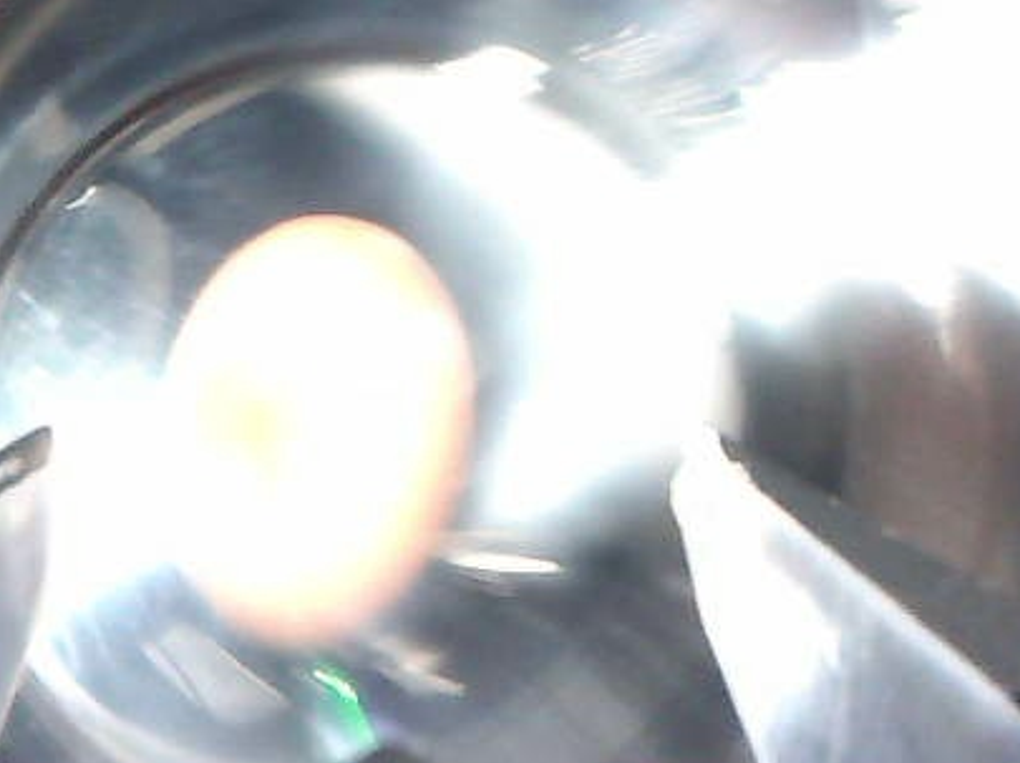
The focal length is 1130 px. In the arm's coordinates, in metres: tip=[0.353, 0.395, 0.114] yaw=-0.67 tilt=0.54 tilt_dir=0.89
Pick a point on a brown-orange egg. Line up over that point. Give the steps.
Brown-orange egg: at (321, 419)
Where the gripper would land: (368, 444)
Gap right in the image ≈ -0.009 m
Gap up in the image ≈ 0.005 m
Image right, in the arm's axes = (cos(yaw), sin(yaw)) = (cos(-0.67), sin(-0.67)) = (0.784, -0.621)
Image up, in the arm's axes = (-sin(yaw), cos(yaw)) = (0.621, 0.784)
Move = gap right * image right + gap up * image up = -0.009 * (0.784, -0.621) + 0.005 * (0.621, 0.784) = (-0.004, 0.010) m
New position = tip + move = (0.353, 0.395) + (-0.004, 0.010) = (0.349, 0.405) m
Length of the move = sqrt((-0.004)^2 + 0.010^2) = 0.011 m
Lined up already (within 0.02 m)? 0.011 < 0.02, so yes
